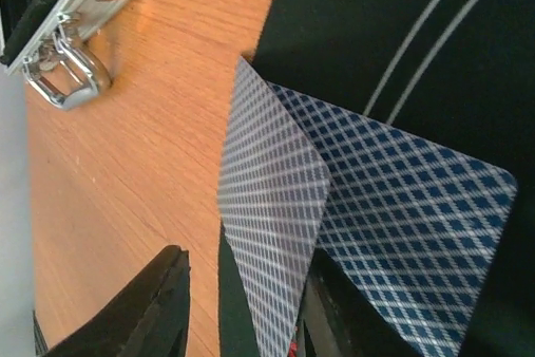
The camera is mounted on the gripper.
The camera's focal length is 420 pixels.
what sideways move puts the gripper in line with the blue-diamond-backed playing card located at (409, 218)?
3.6 centimetres right
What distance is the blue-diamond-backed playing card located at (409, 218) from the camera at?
roughly 9.3 centimetres
